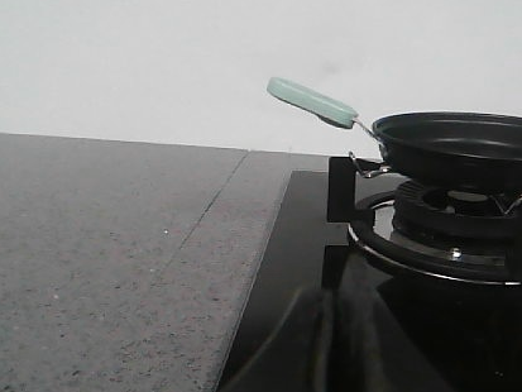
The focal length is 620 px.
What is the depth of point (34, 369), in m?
0.291
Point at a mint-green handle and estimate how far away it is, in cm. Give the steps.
Pixel: (330, 110)
Edges: (269, 81), (354, 122)
Size in pixels = sqrt((354 - 269)**2 + (122 - 81)**2) = 94 px
Real size ~ 5.9 cm
Depth = focal length * real size / size in pixels = 620 * 5.9 / 94 = 38.9 cm
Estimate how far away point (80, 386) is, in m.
0.280
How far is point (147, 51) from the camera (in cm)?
71.4
